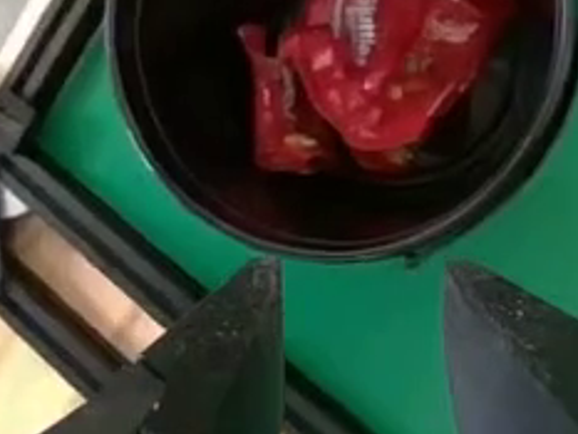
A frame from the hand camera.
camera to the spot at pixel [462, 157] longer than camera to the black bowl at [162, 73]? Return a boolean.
true
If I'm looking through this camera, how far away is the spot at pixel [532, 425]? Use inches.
3.0
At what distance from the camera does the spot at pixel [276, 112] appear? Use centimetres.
30.0
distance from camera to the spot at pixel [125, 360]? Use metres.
0.397
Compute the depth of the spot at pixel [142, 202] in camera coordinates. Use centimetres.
38.9
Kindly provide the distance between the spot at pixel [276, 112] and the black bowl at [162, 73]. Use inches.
1.8
